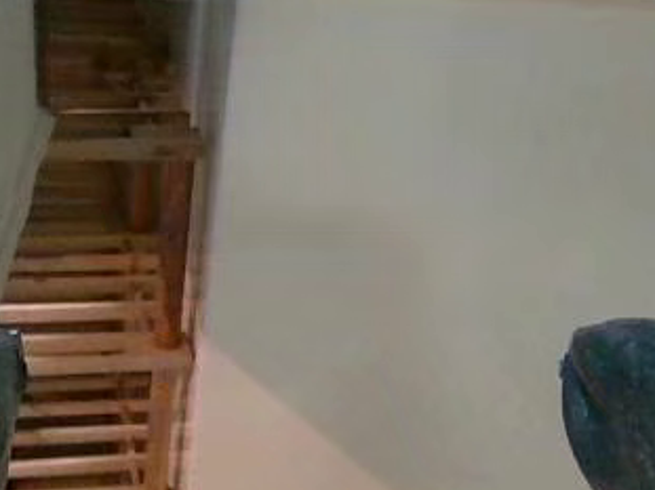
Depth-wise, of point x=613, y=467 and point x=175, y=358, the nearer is point x=613, y=467.
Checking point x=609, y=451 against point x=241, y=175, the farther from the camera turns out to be point x=241, y=175.
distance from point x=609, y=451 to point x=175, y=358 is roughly 23.3 inches
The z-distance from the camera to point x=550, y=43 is 22.6 inches.
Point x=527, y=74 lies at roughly 22.9 inches from the camera.
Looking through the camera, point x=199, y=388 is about 25.9 inches away.
